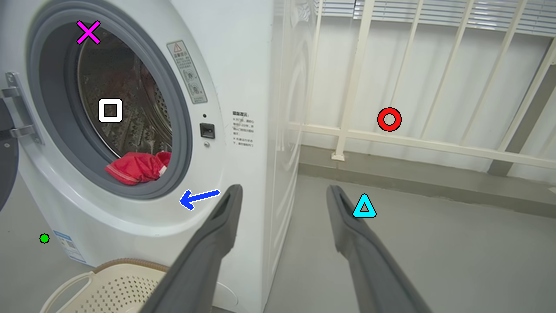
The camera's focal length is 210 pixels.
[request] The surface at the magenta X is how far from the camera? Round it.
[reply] The distance from the camera to the surface at the magenta X is 36cm.
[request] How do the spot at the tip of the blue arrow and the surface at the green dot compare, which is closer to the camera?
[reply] Of the spot at the tip of the blue arrow and the surface at the green dot, the one in front from the camera's view is the spot at the tip of the blue arrow.
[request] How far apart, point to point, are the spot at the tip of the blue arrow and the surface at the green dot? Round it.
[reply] As the crow flies, the spot at the tip of the blue arrow to the surface at the green dot is 69cm.
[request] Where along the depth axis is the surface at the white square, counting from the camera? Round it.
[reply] The surface at the white square sits 54cm from the camera.
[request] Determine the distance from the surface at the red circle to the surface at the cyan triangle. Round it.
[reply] The distance separating the surface at the red circle and the surface at the cyan triangle is roughly 45cm.
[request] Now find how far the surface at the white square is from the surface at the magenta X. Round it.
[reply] Measured point to point, the surface at the magenta X and the surface at the white square are 23cm apart.
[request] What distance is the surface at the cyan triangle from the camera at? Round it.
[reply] The estimated depth of the surface at the cyan triangle from the camera is 92cm.
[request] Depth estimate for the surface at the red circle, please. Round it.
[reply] The estimated depth of the surface at the red circle from the camera is 104cm.
